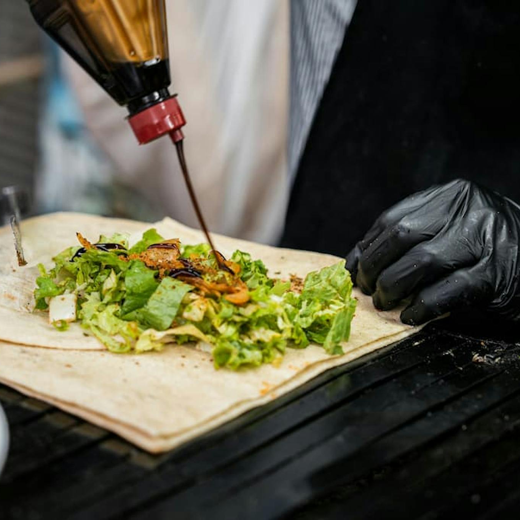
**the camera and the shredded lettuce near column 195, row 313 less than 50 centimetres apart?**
No.

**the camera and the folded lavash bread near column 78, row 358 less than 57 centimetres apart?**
No.

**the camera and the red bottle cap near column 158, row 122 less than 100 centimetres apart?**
Yes.

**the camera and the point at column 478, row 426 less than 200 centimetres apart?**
Yes.

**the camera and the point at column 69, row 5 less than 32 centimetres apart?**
No.

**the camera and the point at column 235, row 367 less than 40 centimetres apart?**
No.

